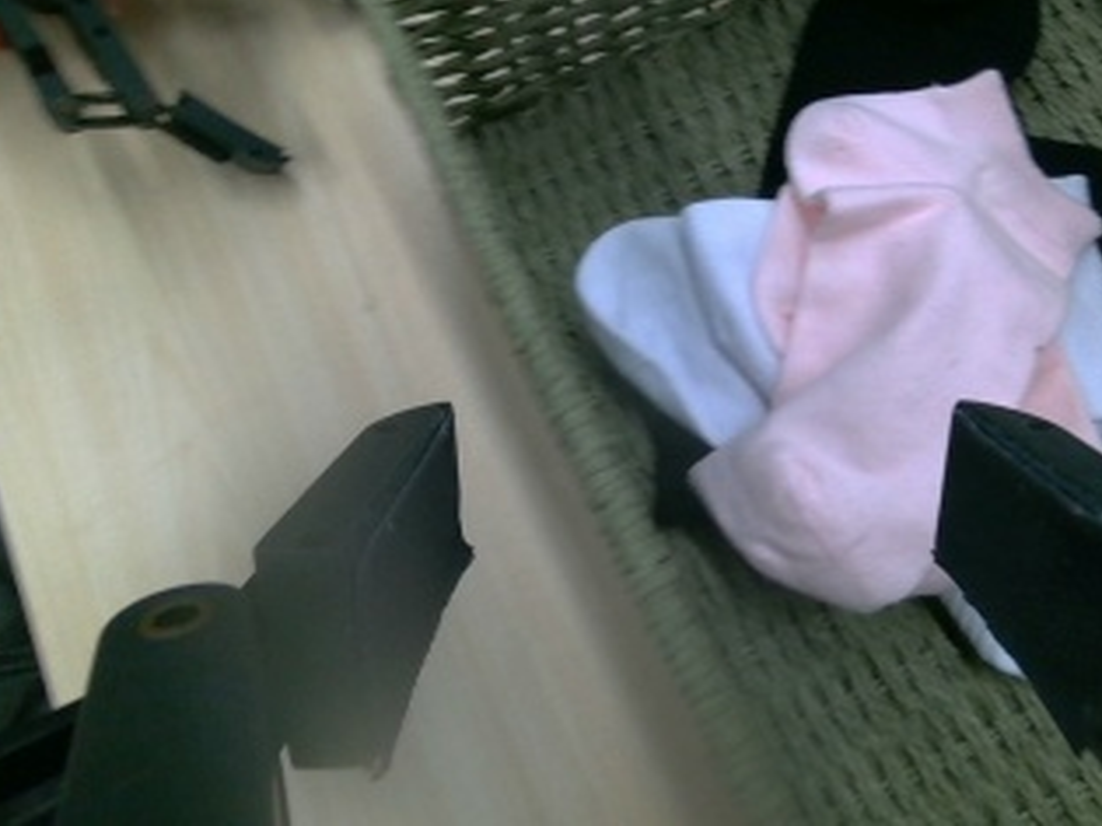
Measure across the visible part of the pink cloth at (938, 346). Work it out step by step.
Real size ≈ 9.2 cm
Opposite edges: (756, 294), (1075, 385)
Size in the image = √((1075 - 756)² + (385 - 294)²) = 332 px
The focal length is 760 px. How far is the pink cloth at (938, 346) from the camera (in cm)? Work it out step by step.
Depth = focal length × real size / size in the image = 760 × 9.2 / 332 = 21.1 cm
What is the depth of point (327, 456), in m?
0.267
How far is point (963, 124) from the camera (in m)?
0.237
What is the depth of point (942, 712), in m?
0.232
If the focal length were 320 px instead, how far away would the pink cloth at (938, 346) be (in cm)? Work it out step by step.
Depth = focal length × real size / size in the image = 320 × 9.2 / 332 = 8.9 cm
